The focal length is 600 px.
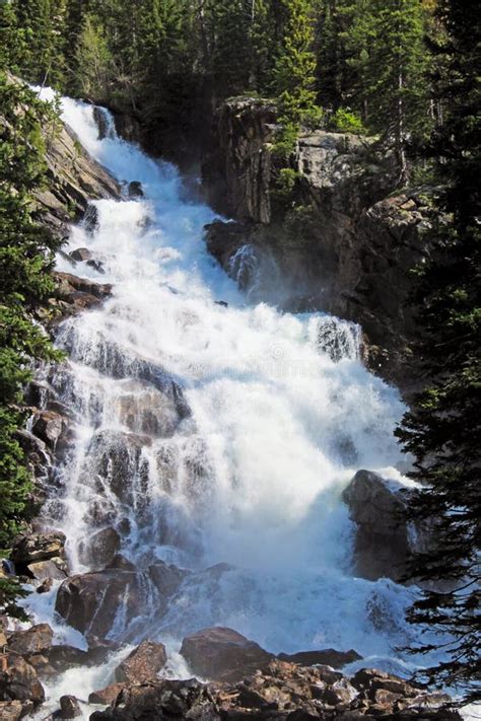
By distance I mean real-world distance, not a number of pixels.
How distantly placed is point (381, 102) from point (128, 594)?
26.0 meters

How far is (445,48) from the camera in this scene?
11367 mm

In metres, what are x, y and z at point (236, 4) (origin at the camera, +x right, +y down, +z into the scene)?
(-0.27, -27.50, 46.53)

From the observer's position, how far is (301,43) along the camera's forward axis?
38219mm

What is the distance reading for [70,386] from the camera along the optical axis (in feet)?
78.0

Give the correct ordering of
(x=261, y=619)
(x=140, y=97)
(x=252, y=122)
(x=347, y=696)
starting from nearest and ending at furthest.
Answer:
1. (x=347, y=696)
2. (x=261, y=619)
3. (x=252, y=122)
4. (x=140, y=97)

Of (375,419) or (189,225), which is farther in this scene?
(189,225)

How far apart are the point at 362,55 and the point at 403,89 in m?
10.2

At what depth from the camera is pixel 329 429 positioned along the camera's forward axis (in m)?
26.0

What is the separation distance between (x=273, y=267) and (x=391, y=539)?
19.3m

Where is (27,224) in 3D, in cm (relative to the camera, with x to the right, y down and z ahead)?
(-448, -286, 1269)

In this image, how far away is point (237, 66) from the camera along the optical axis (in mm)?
45594

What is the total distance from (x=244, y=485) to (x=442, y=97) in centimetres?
1550

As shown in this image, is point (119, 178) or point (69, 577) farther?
point (119, 178)

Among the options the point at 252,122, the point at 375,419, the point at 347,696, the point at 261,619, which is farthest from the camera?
the point at 252,122

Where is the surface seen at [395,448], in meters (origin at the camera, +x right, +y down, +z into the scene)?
(6.54, 3.73, 25.47)

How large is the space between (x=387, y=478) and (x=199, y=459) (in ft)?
23.2

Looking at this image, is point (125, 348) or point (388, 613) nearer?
point (388, 613)

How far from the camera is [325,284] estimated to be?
32.7m

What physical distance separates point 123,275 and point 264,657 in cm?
2442

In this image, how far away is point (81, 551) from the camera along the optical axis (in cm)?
1958

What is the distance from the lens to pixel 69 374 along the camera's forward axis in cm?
2416

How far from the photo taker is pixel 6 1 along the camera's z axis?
1534cm
